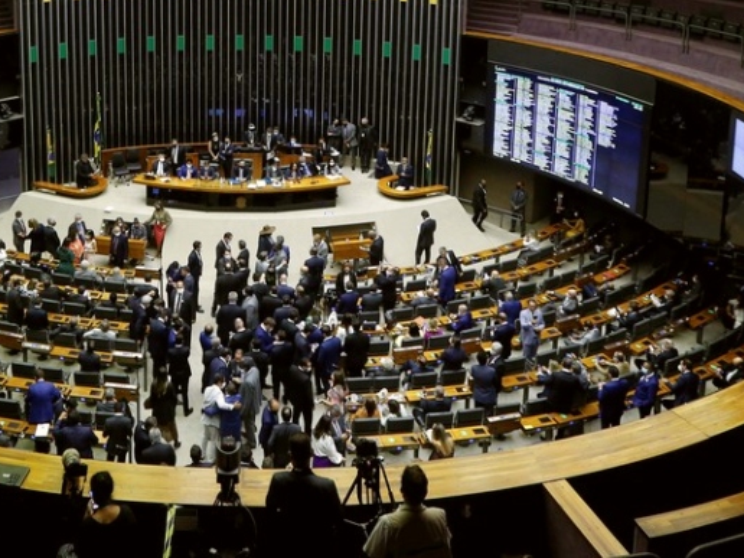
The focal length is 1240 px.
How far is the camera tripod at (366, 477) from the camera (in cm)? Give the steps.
Endpoints: (342, 500), (396, 500)
Physical span ≈ 28.4 cm
Apparent span = 396 − 342 = 54 px
Distance = focal length × physical span / apparent span = 1240 × 28.4 / 54 = 652.1 cm
